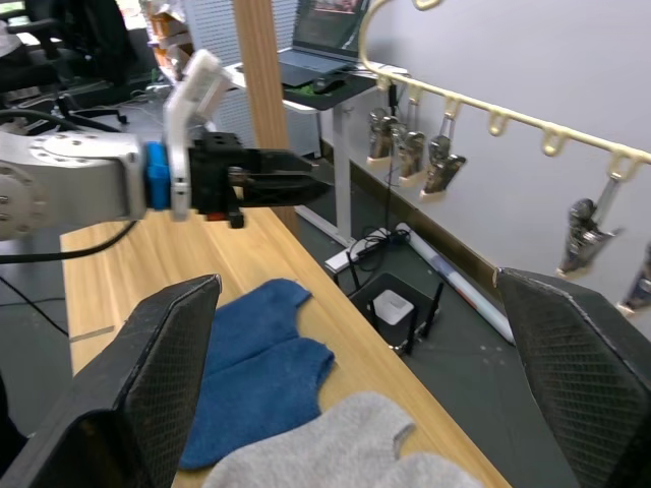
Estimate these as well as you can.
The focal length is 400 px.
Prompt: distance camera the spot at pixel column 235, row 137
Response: Somewhere near 0.313 m.

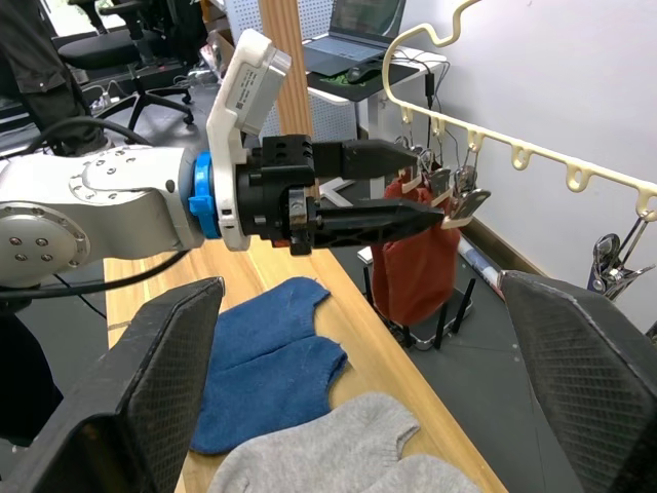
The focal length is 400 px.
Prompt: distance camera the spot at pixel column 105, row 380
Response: Somewhere near 0.061 m.

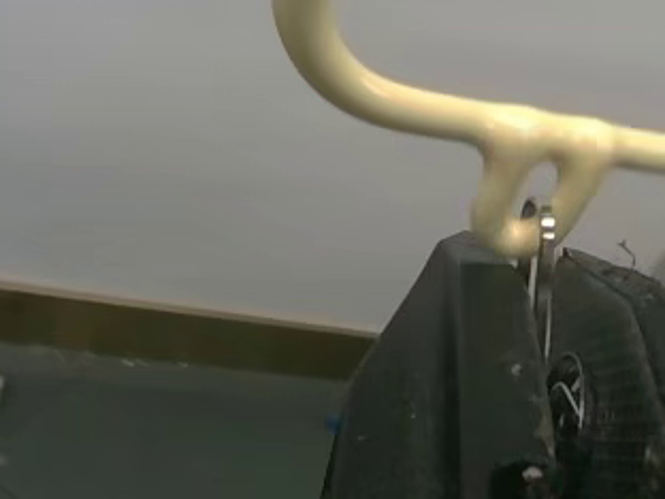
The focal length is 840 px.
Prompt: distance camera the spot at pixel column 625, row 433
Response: Somewhere near 0.067 m.

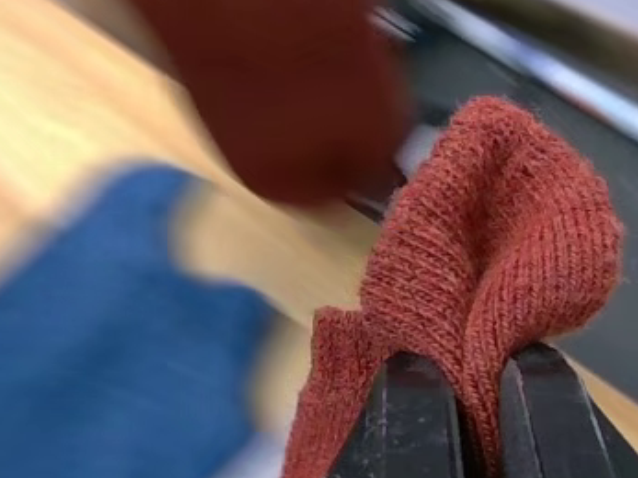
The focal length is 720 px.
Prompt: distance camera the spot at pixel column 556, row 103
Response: Somewhere near 1.119 m.

